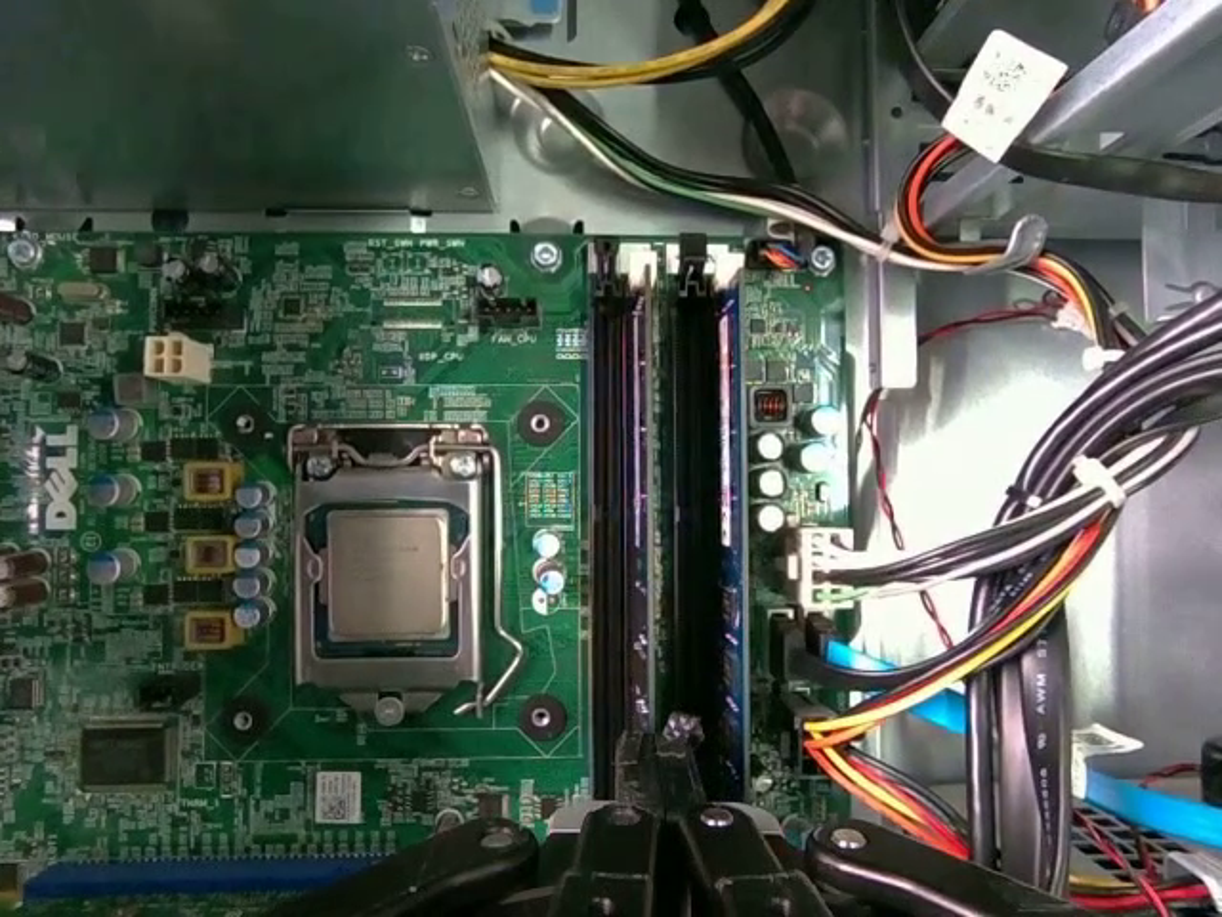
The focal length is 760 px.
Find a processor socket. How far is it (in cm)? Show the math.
Location: (386, 575)
Endpoints: (385, 509), (385, 640)
Apparent span = 640 - 509 = 131 px
Actual span ≈ 3.3 cm
Depth = focal length · actual span / apparent span = 760 · 3.3 / 131 = 19.1 cm
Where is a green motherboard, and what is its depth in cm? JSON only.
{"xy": [289, 308], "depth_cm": 19.3}
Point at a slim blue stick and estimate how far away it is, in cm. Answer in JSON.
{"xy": [730, 518], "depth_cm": 17.7}
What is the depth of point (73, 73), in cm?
13.5
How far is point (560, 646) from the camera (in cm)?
19.4
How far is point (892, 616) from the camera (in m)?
0.206
